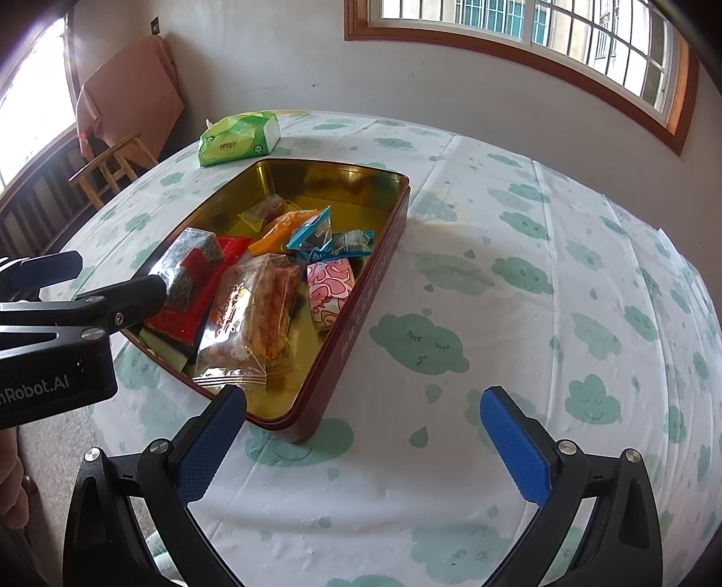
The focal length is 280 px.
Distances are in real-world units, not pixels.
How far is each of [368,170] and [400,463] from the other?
0.809 ft

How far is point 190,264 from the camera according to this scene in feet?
0.538

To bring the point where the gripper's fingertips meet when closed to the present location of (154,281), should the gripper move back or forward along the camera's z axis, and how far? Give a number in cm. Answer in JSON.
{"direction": "back", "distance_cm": 3.0}

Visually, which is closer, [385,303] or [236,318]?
[236,318]

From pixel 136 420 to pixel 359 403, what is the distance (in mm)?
175

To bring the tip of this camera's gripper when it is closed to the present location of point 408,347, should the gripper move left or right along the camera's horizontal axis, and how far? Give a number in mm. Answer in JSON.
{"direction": "right", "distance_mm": 31}

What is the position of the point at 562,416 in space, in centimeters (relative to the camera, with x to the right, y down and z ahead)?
(14.6, 8.0, 15.3)

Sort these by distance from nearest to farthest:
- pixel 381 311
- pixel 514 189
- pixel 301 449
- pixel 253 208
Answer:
pixel 301 449 < pixel 381 311 < pixel 253 208 < pixel 514 189

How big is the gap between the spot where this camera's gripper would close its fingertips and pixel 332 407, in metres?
0.050

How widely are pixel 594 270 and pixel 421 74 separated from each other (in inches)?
42.89

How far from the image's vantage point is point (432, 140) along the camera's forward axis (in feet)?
1.412

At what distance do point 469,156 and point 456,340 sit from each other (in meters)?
0.362

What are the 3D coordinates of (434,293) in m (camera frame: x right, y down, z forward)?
(0.058, -0.010, 0.219)

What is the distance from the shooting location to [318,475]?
0.459 ft

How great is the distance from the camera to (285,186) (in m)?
0.293

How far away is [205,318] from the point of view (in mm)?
182

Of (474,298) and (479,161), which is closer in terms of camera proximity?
(474,298)

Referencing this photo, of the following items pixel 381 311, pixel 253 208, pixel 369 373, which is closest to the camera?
pixel 369 373

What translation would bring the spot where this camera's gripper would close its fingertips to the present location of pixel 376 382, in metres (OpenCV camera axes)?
(0.008, 0.013, 0.046)

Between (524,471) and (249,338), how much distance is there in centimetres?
14.6

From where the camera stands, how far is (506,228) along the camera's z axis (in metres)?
0.276

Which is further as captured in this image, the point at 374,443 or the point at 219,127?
the point at 219,127

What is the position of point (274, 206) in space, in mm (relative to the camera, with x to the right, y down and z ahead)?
(-87, -99, 253)

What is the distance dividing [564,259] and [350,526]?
32.1cm

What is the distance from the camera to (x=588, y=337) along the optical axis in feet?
0.628

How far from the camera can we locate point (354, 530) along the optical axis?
119 millimetres

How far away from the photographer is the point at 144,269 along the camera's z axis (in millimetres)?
173
